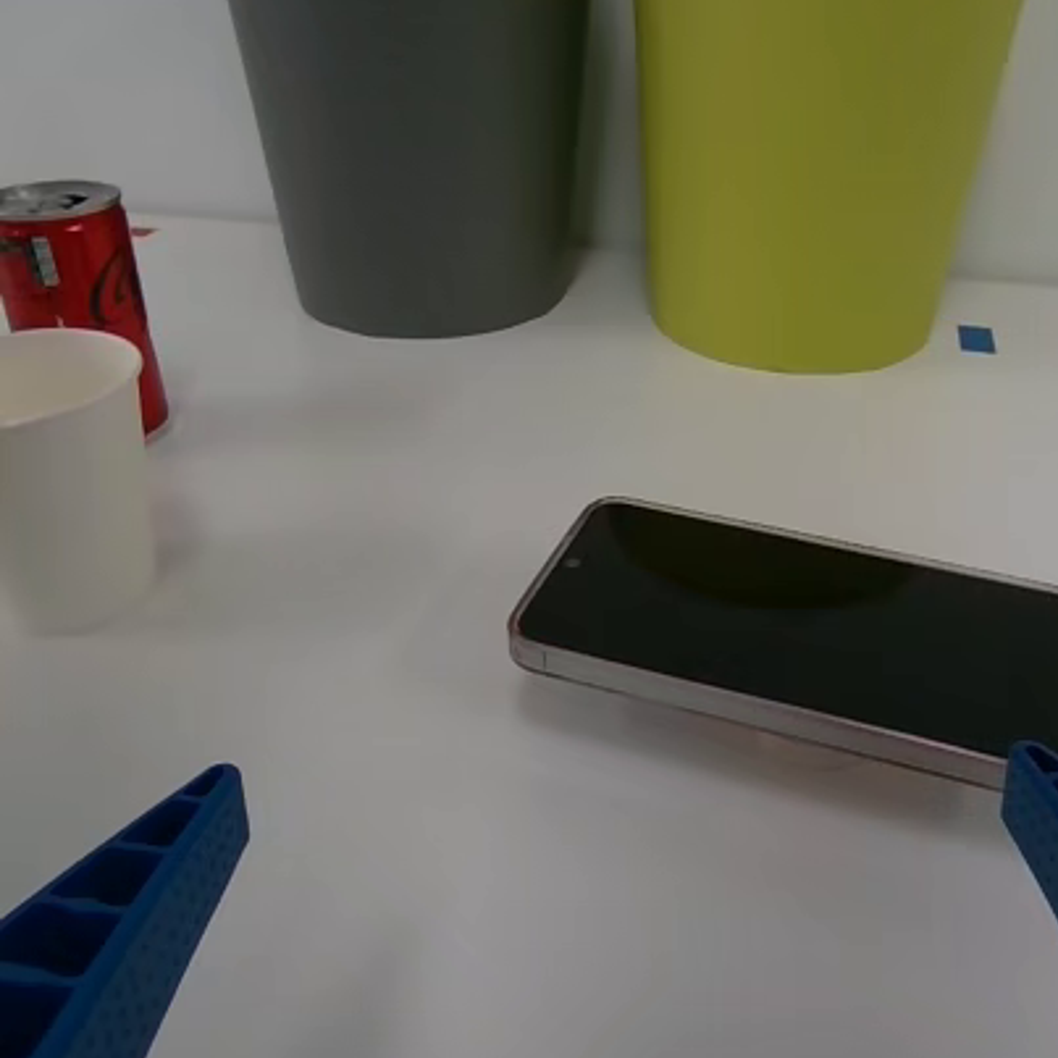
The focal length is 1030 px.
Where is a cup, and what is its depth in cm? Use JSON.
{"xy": [69, 471], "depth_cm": 30.4}
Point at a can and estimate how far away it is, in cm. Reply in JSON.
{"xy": [74, 290], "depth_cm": 39.6}
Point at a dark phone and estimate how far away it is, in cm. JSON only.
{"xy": [828, 634], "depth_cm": 28.7}
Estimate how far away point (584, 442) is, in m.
0.459
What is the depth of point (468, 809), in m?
0.278
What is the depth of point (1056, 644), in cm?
28.5
